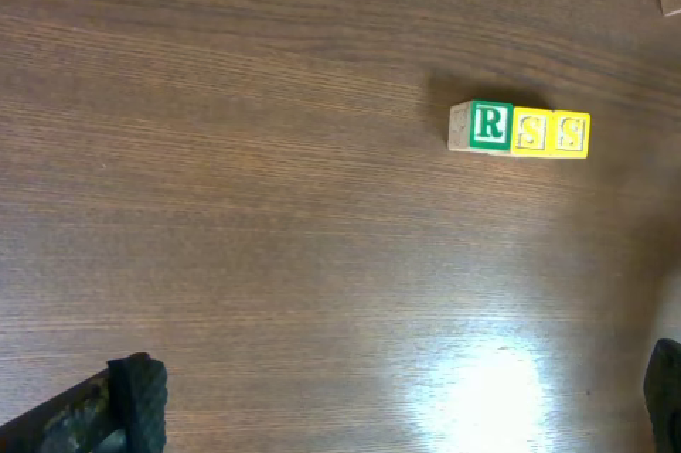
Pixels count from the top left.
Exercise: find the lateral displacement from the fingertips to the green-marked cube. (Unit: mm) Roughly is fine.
right 55
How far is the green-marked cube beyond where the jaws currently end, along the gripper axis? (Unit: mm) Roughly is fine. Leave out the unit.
215
